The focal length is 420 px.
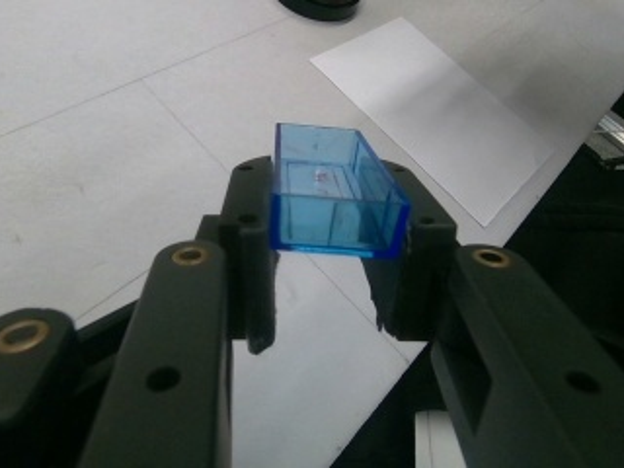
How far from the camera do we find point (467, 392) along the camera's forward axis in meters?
0.08

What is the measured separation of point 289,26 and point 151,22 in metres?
0.09

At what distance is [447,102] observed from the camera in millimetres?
293

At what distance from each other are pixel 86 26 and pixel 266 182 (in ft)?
0.66

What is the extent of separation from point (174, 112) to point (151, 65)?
35 mm

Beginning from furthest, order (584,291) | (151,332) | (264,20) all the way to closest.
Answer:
(264,20), (584,291), (151,332)

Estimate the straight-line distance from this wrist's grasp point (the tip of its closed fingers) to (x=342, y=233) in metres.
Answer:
0.02

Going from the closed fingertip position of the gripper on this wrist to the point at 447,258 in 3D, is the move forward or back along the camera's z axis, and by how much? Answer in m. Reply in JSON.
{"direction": "back", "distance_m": 0.018}

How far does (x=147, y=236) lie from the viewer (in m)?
0.18

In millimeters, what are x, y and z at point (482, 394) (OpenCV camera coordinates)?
(30, 28, 75)

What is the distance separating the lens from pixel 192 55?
24.1 cm

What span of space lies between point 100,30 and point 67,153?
87 millimetres

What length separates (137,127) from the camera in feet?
0.68

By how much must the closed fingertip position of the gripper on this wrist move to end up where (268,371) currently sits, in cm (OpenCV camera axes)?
(-1.7, 6.1, 6.5)

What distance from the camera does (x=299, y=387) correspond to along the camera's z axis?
6.83 inches

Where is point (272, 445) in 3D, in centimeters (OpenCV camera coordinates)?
(-1.5, 8.0, 16.0)

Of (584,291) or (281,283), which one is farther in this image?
(584,291)

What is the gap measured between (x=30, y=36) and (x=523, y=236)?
0.981ft

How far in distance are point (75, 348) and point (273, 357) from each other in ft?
0.40

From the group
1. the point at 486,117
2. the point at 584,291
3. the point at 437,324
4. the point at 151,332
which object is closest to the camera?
the point at 151,332

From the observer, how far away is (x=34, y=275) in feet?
0.53

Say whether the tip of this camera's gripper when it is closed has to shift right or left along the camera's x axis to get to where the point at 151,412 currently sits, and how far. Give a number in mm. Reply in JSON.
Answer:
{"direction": "left", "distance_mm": 18}

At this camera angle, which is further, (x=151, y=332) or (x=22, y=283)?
(x=22, y=283)

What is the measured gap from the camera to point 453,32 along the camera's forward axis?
1.105 ft

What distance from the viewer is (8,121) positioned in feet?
0.61

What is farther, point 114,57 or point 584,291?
point 584,291

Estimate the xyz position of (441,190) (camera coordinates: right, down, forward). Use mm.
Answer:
(75, -26, 251)
